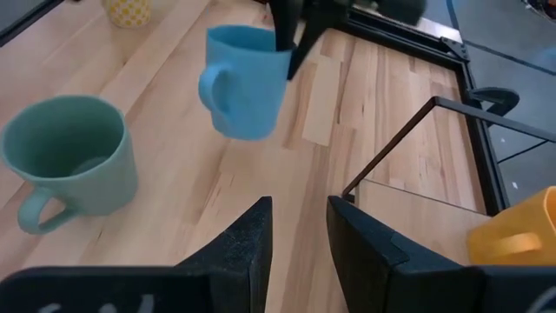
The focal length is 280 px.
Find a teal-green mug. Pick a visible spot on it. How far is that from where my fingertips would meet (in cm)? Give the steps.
Where the fingertips would meet: at (304, 206), depth ~ 10.9 cm
Teal-green mug: at (67, 158), depth ~ 28.8 cm
Forward = object depth - fingertip depth = 28.8 - 10.9 = 17.9 cm
Right of the fingertips ~ -22.8 cm
Down from the fingertips ~ -1.8 cm
Distance = sqrt(forward**2 + right**2 + down**2) = sqrt(17.9**2 + (-22.8)**2 + (-1.8)**2) = 29.0 cm
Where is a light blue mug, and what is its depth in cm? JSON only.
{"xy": [245, 80], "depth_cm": 25.8}
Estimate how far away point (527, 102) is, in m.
2.23
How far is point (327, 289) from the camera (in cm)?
30.4
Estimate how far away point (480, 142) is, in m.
0.47
